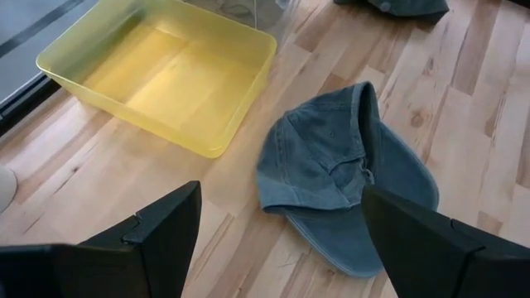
fingertip centering move for the yellow bin @ (166, 74) - 0.166 meters to the left; 0.026 meters up
the yellow bin @ (166, 74) forward separation from fingertips along the approach axis - 0.329 meters
